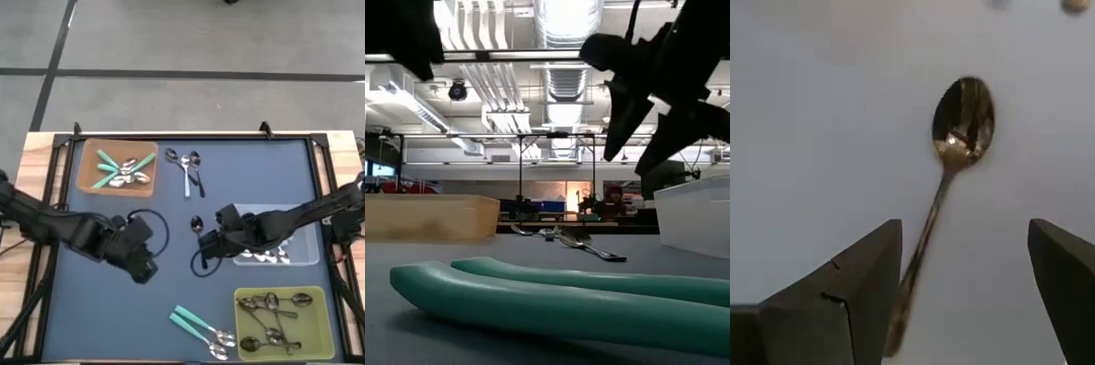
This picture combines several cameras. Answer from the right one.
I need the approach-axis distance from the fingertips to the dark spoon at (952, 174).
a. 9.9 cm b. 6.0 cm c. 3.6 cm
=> a
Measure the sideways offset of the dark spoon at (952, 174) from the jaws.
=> left: 0.4 cm
